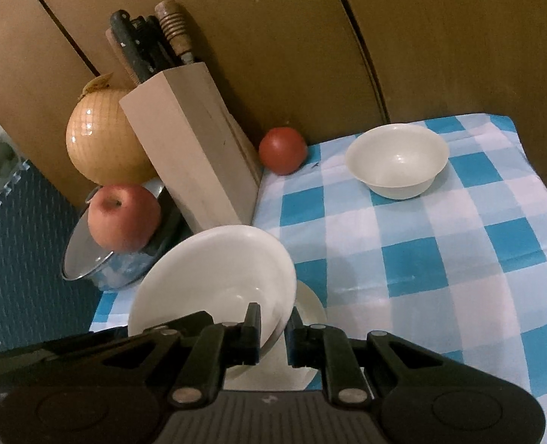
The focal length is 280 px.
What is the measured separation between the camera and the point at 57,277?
1.975 ft

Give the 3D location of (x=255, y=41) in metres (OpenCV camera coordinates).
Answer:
(-0.023, -0.241, 0.321)

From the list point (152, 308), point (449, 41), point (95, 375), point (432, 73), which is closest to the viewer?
point (95, 375)

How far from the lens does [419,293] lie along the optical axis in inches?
8.28

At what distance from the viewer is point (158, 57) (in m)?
0.275

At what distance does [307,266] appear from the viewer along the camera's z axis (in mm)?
280

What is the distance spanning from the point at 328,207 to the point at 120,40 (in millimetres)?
315

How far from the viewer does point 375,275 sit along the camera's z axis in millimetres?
241

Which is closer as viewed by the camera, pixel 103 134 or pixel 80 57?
pixel 103 134

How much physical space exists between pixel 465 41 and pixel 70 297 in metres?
1.021

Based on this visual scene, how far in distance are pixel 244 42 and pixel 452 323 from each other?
392mm

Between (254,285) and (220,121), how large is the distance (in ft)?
0.781

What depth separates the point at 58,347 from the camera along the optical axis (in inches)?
4.66

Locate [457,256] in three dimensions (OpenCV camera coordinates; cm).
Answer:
(16.5, 2.8, 21.5)

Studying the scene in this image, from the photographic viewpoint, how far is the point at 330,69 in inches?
13.41

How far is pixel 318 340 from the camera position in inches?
3.70

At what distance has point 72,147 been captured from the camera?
295 mm

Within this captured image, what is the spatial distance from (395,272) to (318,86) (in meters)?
0.270

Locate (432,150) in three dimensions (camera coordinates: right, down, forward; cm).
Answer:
(17.4, -8.2, 26.9)

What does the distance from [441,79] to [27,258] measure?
93.5cm

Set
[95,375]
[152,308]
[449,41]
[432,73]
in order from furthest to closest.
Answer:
[432,73], [449,41], [152,308], [95,375]

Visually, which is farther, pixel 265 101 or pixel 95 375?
pixel 265 101

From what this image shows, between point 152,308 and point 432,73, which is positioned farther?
point 432,73
